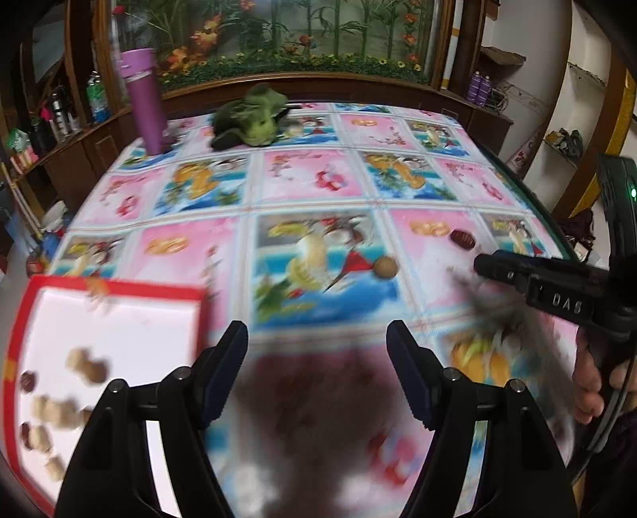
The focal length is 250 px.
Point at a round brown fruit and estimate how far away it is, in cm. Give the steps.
Pixel: (386, 266)
Edge pixels: (376, 259), (394, 276)
Apparent span = sqrt((394 - 376)^2 + (276 - 259)^2) = 25 px
Physical span: about 2.1 cm
Distance = focal length * physical span / apparent span = 250 * 2.1 / 25 = 21.0 cm
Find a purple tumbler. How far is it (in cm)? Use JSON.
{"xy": [145, 105], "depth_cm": 27.7}
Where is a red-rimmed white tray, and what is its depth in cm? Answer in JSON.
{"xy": [116, 287], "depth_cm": 15.9}
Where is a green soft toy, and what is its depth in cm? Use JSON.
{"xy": [255, 119], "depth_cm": 30.6}
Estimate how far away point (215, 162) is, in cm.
32.1
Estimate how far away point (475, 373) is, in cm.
15.2
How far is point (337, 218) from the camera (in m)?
0.250
